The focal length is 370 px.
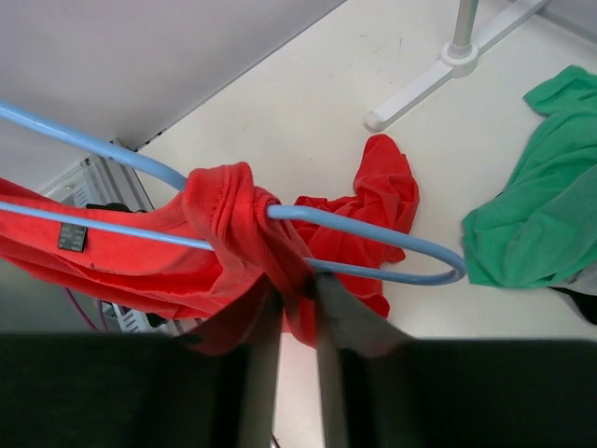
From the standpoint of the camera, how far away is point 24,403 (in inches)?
1.21

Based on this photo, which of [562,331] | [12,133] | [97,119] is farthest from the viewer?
[97,119]

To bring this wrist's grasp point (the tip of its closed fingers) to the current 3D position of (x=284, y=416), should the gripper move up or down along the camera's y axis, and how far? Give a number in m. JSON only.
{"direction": "down", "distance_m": 0.216}

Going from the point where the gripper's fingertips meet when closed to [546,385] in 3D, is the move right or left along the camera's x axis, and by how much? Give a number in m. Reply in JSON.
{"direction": "right", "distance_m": 0.023}

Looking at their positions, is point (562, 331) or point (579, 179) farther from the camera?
point (562, 331)

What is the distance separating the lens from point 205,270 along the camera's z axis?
0.677 ft

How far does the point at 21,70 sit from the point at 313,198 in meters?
0.49

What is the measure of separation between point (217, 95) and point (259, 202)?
0.67 m

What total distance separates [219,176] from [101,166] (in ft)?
2.34

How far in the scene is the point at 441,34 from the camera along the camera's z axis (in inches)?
24.81

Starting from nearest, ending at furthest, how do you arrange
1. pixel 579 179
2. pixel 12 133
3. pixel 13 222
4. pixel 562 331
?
pixel 13 222, pixel 579 179, pixel 562 331, pixel 12 133

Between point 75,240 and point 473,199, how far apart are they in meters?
0.47

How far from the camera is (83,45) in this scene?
1.899 ft

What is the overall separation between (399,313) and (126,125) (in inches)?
24.54

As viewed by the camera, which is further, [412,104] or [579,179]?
[412,104]

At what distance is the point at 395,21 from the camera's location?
0.67 m

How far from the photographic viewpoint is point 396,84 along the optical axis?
2.000ft

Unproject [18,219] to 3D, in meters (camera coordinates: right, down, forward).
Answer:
(-0.169, -0.005, 0.216)

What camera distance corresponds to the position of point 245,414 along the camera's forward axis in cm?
6.2

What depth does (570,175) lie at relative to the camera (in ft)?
1.34

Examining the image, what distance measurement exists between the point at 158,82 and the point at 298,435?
64.8cm

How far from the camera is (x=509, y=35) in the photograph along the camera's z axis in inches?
23.35

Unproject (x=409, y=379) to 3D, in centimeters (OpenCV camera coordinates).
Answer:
(1.0, 1.3, 3.2)

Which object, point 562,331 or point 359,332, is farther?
point 562,331

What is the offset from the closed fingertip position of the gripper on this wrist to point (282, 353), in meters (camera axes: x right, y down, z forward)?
(-0.022, 0.147, 0.333)

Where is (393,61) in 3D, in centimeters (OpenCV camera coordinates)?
(16.4, -29.3, 63.2)

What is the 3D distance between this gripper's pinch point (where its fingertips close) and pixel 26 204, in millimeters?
172
